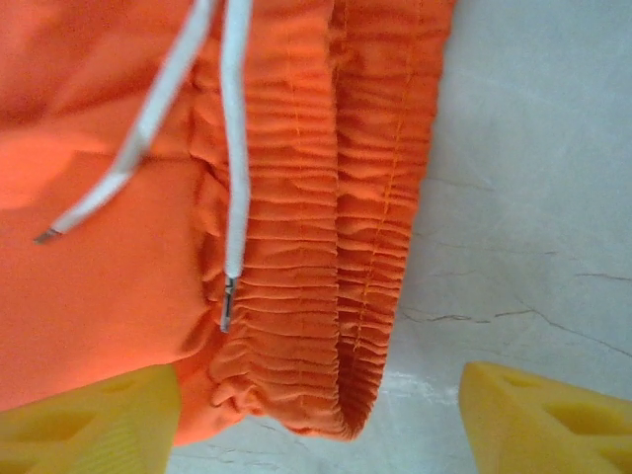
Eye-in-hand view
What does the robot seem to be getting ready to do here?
Grasp or handle the orange garment
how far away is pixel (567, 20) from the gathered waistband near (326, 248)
Around 8.2 cm.
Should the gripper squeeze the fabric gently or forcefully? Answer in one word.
Gently
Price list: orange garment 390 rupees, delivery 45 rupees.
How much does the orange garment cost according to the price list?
390 rupees
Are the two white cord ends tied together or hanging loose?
Loose and untied
